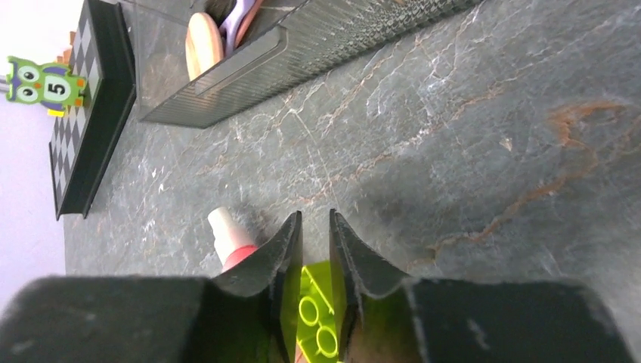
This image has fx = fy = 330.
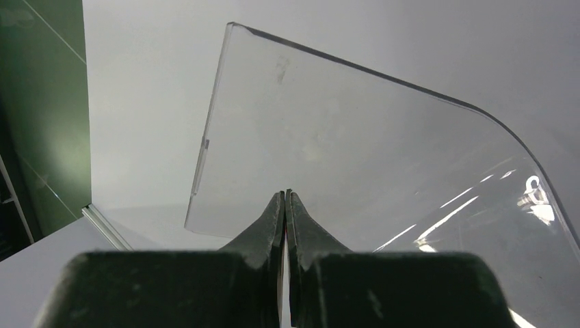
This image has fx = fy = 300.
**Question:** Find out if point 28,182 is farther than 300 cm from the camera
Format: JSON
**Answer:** {"result": false}

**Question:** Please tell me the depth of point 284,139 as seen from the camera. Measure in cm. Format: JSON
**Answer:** {"result_cm": 35}

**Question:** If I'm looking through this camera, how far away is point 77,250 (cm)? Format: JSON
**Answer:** {"result_cm": 84}

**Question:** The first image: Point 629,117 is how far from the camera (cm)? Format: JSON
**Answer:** {"result_cm": 10}

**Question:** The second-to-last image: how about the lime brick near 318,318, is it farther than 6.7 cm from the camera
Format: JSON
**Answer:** {"result": true}

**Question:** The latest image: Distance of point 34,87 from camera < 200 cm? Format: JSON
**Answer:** {"result": true}

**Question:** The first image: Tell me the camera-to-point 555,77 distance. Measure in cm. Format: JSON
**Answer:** {"result_cm": 11}

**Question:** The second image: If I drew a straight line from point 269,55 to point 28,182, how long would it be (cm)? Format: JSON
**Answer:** {"result_cm": 211}

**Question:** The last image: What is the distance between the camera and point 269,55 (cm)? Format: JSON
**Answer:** {"result_cm": 33}

